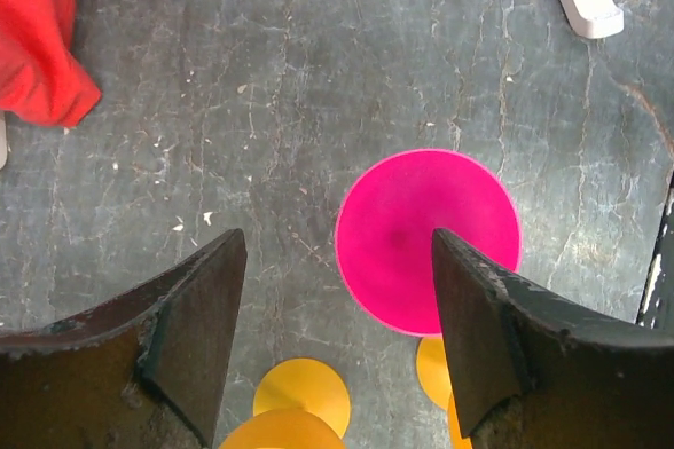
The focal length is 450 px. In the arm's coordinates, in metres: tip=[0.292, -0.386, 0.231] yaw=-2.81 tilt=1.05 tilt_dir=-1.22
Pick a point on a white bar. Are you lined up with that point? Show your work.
White bar: at (594, 15)
Going straight down, the gripper lands at: (341, 238)
Error right in the picture ≈ 0.203 m
Error up in the picture ≈ 0.182 m
Picture right, in the arm's axes = (cos(yaw), sin(yaw)) = (cos(-2.81), sin(-2.81)) = (-0.946, -0.326)
Picture up, in the arm's axes = (-sin(yaw), cos(yaw)) = (0.326, -0.946)
Move = error right × picture right + error up × picture up = 0.203 × (-0.946, -0.326) + 0.182 × (0.326, -0.946) = (-0.133, -0.238) m
New position = tip + move = (0.292, -0.386) + (-0.133, -0.238) = (0.159, -0.624) m
Distance to move = √((-0.133)² + (-0.238)²) = 0.273 m
Lined up (within 0.02 m)? 0.273 ≥ 0.02, so no
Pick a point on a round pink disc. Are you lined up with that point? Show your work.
Round pink disc: at (416, 193)
Going straight down, the gripper lands at: (341, 238)
Error right in the picture ≈ 0.035 m
Error up in the picture ≈ 0.021 m
Picture right, in the arm's axes = (cos(yaw), sin(yaw)) = (cos(-2.81), sin(-2.81)) = (-0.946, -0.326)
Picture up, in the arm's axes = (-sin(yaw), cos(yaw)) = (0.326, -0.946)
Move = error right × picture right + error up × picture up = 0.035 × (-0.946, -0.326) + 0.021 × (0.326, -0.946) = (-0.026, -0.031) m
New position = tip + move = (0.292, -0.386) + (-0.026, -0.031) = (0.266, -0.417) m
Distance to move = √((-0.026)² + (-0.031)²) = 0.040 m
Lined up (within 0.02 m)? 0.040 ≥ 0.02, so no
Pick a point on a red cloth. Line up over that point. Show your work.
Red cloth: at (26, 73)
Going straight down, the gripper lands at: (341, 238)
Error right in the picture ≈ -0.218 m
Error up in the picture ≈ 0.116 m
Picture right, in the arm's axes = (cos(yaw), sin(yaw)) = (cos(-2.81), sin(-2.81)) = (-0.946, -0.326)
Picture up, in the arm's axes = (-sin(yaw), cos(yaw)) = (0.326, -0.946)
Move = error right × picture right + error up × picture up = -0.218 × (-0.946, -0.326) + 0.116 × (0.326, -0.946) = (0.244, -0.039) m
New position = tip + move = (0.292, -0.386) + (0.244, -0.039) = (0.536, -0.425) m
Distance to move = √(0.244² + (-0.039)²) = 0.247 m
Already lined up (within 0.02 m)? 0.247 ≥ 0.02, so no
